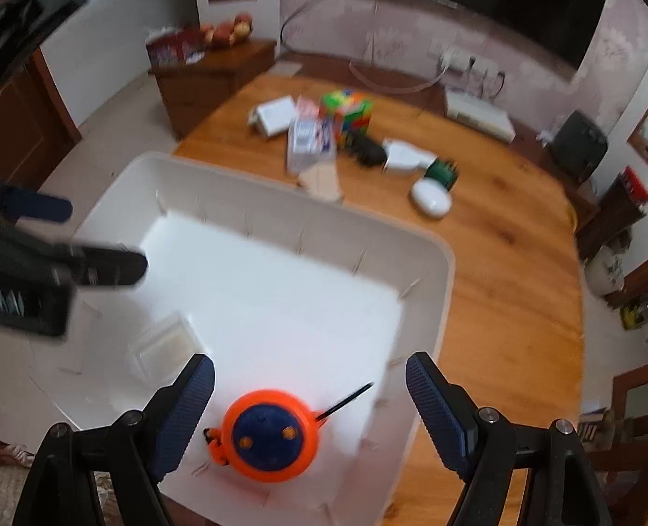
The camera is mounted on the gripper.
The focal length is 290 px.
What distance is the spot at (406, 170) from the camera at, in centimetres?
34.8 cm
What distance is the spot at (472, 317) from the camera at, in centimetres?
27.3 cm
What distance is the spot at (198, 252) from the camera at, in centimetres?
27.8 cm
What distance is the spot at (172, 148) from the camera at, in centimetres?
131.7 cm
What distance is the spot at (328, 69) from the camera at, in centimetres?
111.3 cm
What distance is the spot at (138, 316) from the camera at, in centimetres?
23.7 cm
